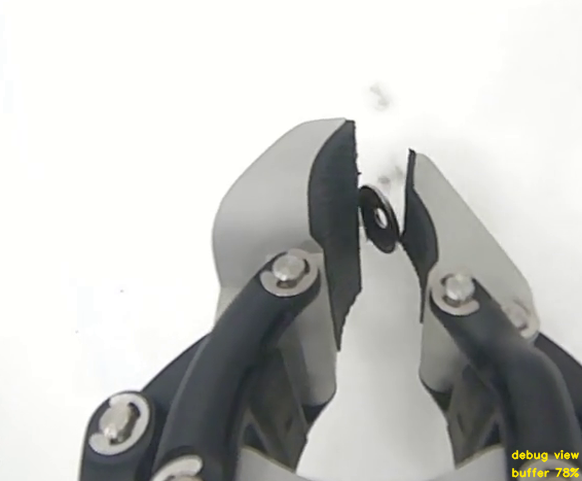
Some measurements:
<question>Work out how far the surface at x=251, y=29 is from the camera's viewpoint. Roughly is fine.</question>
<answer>roughly 7 inches</answer>
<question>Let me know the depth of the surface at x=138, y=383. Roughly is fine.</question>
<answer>roughly 7 inches</answer>
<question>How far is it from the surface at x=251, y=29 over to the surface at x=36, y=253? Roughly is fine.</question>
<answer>roughly 5 inches</answer>
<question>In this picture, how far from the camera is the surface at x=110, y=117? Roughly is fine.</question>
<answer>roughly 8 inches</answer>
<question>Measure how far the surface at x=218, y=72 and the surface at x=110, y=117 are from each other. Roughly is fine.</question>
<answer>roughly 2 inches</answer>
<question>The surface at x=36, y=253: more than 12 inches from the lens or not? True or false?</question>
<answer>false</answer>
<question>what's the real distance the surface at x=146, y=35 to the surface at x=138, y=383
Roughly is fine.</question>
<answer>roughly 5 inches</answer>
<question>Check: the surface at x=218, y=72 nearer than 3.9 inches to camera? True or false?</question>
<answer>false</answer>
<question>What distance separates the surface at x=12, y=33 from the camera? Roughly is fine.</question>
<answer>roughly 9 inches</answer>
